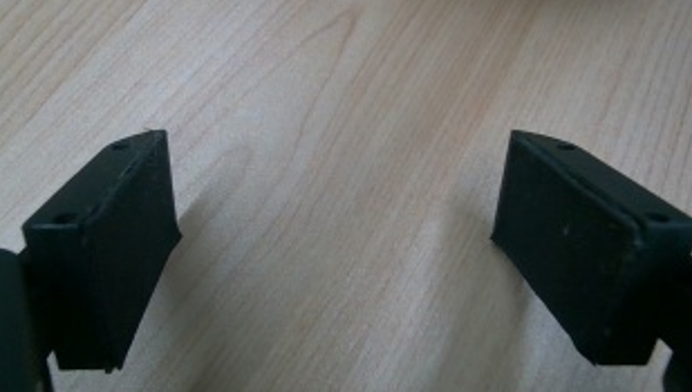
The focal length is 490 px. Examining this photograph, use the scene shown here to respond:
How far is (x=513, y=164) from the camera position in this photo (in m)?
0.089

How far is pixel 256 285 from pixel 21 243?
0.051 metres

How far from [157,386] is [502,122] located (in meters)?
0.096

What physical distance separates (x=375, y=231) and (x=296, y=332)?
0.027 metres

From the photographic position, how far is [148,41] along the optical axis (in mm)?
120

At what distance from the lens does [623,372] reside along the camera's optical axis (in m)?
0.099

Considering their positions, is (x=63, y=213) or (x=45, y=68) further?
(x=45, y=68)

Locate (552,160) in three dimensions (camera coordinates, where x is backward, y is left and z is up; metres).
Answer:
(-0.081, -0.033, 0.006)

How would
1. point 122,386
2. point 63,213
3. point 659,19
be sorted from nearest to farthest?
point 63,213
point 122,386
point 659,19

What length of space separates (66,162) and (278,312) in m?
0.059

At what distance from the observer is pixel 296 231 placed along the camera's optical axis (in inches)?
4.11

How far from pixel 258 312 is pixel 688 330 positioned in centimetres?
6.9

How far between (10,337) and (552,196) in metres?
0.078

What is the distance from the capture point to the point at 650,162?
0.119m

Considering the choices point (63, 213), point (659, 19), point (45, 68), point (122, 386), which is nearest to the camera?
point (63, 213)

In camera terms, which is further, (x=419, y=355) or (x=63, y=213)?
(x=419, y=355)

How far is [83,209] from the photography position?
65 millimetres

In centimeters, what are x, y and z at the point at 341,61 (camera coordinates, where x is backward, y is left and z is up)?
(-12.3, 0.1, 3.4)

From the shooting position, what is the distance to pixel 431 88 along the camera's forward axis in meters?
0.122

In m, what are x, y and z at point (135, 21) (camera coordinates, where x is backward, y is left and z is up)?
(-0.122, 0.055, 0.046)

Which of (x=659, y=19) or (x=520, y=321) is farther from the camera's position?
(x=659, y=19)

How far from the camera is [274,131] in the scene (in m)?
0.114

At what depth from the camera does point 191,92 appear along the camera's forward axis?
0.115 meters
